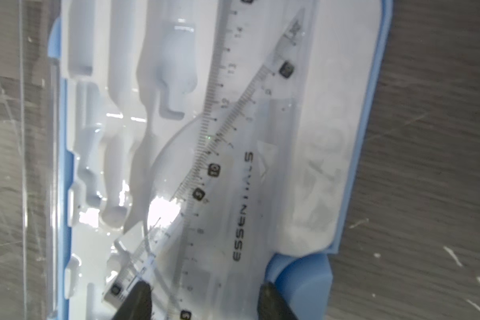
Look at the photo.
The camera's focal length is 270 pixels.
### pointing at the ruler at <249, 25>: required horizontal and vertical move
Right 10 millimeters and up 81 millimeters.

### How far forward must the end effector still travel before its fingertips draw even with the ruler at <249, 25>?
22 millimeters.

